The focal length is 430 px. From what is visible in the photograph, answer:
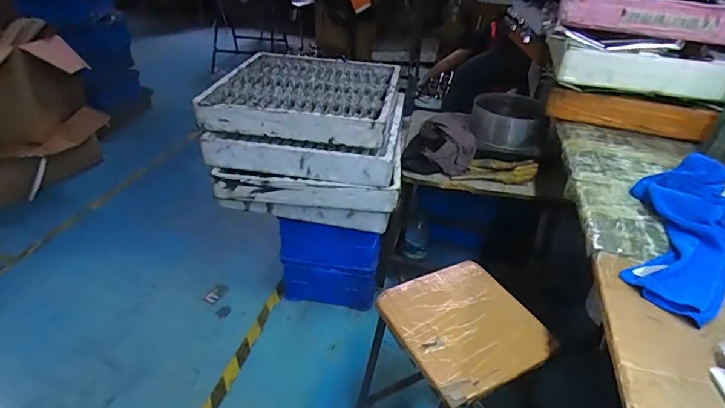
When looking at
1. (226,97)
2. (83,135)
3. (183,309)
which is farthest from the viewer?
(83,135)

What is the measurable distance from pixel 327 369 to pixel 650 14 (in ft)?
4.301

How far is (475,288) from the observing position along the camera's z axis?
37.38 inches

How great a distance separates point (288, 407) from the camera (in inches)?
50.23

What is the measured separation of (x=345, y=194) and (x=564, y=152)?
58.7 centimetres

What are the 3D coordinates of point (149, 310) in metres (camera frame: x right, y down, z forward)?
(-0.769, 0.386, 1.556)

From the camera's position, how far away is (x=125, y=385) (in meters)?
1.310

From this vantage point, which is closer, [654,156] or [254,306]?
[654,156]

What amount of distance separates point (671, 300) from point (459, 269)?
426mm

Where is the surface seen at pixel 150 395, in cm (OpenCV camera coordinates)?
(-61.5, 55.7, 125.1)

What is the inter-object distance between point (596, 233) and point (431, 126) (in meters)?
0.699

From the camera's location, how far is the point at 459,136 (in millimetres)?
1337

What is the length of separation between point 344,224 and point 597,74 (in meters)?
0.781

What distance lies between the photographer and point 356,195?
121.3cm

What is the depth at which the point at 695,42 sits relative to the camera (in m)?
1.030

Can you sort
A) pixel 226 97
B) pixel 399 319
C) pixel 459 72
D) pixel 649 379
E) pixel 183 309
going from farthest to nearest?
pixel 459 72
pixel 183 309
pixel 226 97
pixel 399 319
pixel 649 379

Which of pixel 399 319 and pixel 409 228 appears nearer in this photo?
pixel 399 319

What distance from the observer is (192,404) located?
124.5 cm

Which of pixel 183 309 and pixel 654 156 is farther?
pixel 183 309

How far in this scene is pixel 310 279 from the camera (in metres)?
1.537

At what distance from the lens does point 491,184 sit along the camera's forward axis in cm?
125.6

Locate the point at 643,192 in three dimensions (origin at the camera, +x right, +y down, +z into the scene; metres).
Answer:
(0.562, -0.024, 0.860)

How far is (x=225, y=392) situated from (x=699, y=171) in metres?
1.343
